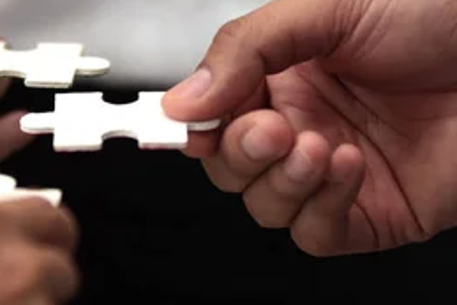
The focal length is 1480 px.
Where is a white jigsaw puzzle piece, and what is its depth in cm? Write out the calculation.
Location: (110, 122)
Edges: (22, 119), (217, 126)
Apparent size = √((217 - 22)² + (126 - 119)²) = 195 px
True size ≈ 6.3 cm
Depth = focal length × true size / apparent size = 1480 × 6.3 / 195 = 47.8 cm
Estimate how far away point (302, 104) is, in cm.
51.9
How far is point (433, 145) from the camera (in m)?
0.512
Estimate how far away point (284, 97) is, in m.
0.516
